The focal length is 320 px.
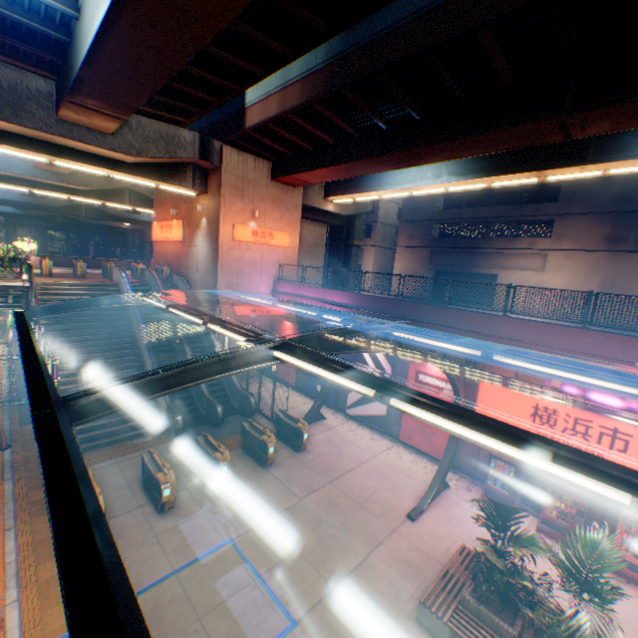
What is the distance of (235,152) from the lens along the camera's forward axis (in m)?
19.5

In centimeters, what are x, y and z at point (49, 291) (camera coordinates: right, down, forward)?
(-1489, -151, 1761)

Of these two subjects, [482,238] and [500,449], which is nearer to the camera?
[500,449]

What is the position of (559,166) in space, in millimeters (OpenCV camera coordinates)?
(11155, -7044, 14781)

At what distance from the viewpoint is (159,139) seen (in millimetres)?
16938

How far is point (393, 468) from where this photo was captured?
14031 mm

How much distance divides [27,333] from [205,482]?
8226 mm

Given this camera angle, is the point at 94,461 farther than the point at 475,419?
Yes

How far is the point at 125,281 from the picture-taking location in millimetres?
19875

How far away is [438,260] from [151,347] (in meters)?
30.2

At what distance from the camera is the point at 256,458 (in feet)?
44.6

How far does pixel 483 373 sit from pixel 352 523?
7.72 metres

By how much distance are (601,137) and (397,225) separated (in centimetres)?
3067

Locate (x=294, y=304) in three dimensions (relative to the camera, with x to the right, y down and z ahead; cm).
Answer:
(-83, -49, 1082)

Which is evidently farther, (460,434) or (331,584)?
(331,584)

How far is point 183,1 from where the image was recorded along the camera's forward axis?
23.1 feet

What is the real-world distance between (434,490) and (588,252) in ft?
85.1

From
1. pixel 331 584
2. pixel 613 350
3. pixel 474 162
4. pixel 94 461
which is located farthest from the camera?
pixel 474 162

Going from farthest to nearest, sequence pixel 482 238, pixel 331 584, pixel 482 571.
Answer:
pixel 482 238
pixel 331 584
pixel 482 571

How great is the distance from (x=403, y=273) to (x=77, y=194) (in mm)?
33211

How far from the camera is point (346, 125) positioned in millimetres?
15344

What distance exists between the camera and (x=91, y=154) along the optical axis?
1619 centimetres

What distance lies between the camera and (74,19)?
9672 mm
